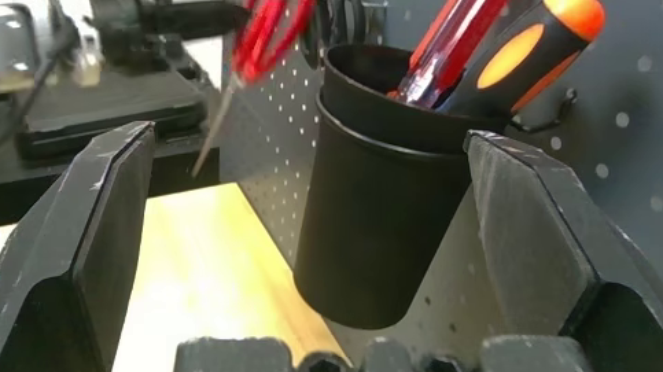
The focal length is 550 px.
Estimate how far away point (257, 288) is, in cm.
53.8
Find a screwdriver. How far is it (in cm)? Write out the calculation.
Position in the image: (542, 43)
Endpoints: (499, 36), (547, 84)
Size in the image = sqrt((547 - 499)**2 + (84 - 36)**2) = 68 px
Physical size ~ 2.4 cm
Depth = focal length * physical size / size in the image = 550 * 2.4 / 68 = 19.4 cm
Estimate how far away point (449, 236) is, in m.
0.327
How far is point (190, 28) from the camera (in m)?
0.371
